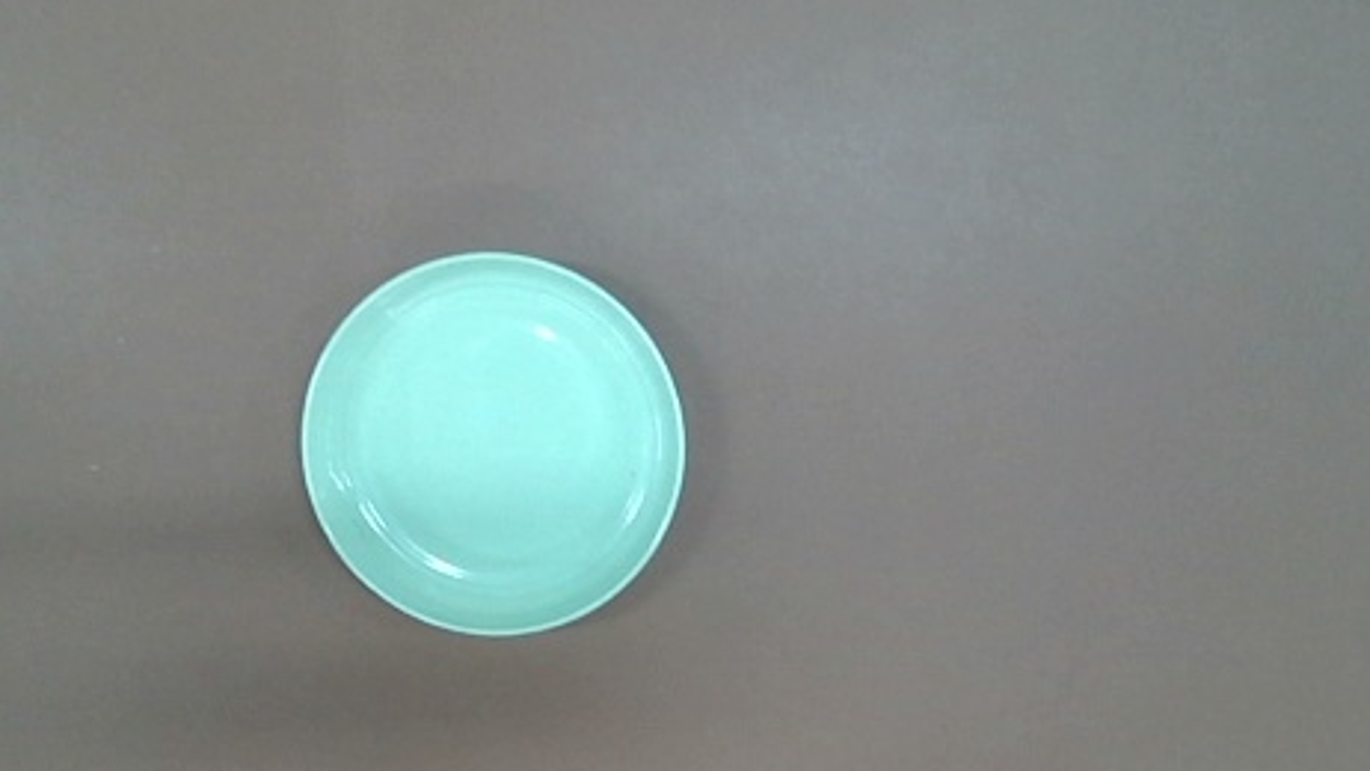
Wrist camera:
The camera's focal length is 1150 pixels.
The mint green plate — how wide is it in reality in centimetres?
19.8 centimetres

